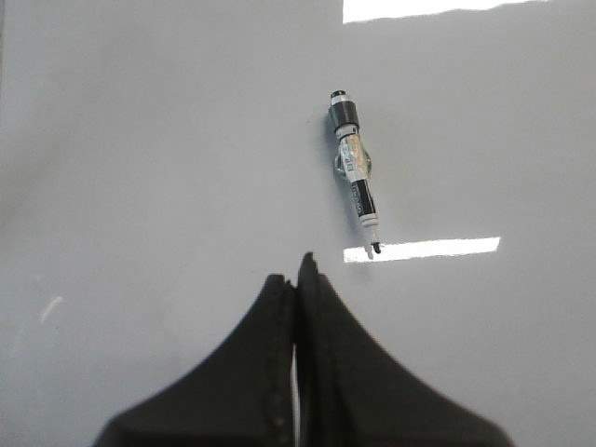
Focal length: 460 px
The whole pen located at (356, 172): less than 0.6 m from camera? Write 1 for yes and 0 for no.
1
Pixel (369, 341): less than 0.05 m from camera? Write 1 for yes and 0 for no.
0
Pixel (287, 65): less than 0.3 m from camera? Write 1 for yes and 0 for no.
0
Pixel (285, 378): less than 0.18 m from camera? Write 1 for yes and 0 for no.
1
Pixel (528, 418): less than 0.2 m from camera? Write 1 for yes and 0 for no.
0
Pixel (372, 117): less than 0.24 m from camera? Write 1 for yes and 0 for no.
0
